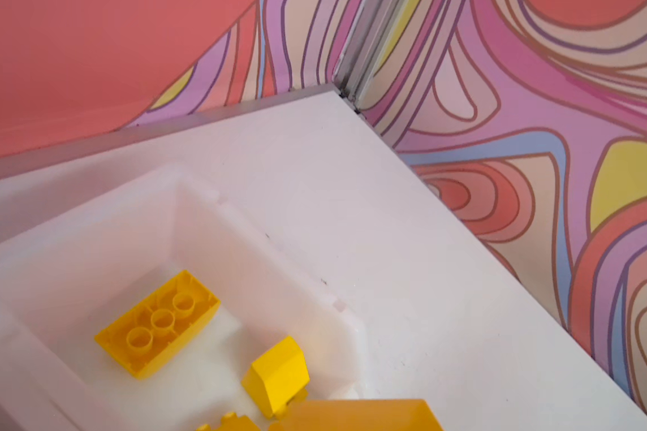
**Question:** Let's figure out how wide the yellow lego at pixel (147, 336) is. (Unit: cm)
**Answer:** Just about 3.5 centimeters.

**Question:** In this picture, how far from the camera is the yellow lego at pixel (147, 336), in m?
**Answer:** Depth: 0.216 meters.

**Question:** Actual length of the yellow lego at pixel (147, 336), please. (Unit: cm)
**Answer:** That's around 6.4 centimeters.

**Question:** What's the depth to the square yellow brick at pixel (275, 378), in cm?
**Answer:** It's roughly 22.7 centimeters from the lens.

